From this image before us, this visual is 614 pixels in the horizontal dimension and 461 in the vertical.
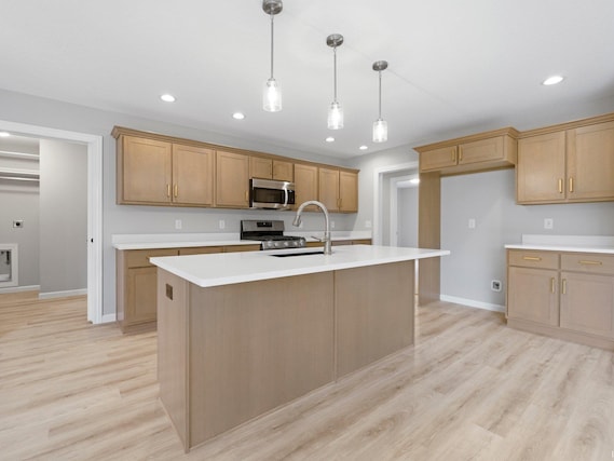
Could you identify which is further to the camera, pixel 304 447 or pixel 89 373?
pixel 89 373

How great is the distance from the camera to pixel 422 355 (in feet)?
8.66

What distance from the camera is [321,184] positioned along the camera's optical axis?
5087 millimetres

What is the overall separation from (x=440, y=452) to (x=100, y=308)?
345cm

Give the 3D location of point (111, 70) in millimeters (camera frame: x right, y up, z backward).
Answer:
(-1653, 1349, -2531)

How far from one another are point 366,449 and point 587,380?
1846mm

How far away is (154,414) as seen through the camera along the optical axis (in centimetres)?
174

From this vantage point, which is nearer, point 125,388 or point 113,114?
point 125,388

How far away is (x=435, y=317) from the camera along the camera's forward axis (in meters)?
3.72

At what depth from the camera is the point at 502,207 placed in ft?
12.9

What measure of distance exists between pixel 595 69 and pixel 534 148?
87cm

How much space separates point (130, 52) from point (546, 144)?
3.97 m

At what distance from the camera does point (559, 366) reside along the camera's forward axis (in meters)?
2.50

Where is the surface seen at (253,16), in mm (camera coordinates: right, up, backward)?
(-344, 1347, -1934)

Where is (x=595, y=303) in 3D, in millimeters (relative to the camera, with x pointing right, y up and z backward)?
(2581, -660, -2908)

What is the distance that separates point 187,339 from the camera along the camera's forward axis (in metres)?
1.43

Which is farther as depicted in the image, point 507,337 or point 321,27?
point 507,337

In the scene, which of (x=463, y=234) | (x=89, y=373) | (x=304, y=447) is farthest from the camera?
(x=463, y=234)

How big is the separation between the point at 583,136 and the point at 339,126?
259 centimetres

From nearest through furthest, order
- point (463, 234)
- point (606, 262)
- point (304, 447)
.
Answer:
1. point (304, 447)
2. point (606, 262)
3. point (463, 234)

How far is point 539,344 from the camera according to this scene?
9.64 feet

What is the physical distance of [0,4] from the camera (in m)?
1.76

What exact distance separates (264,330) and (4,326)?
335cm
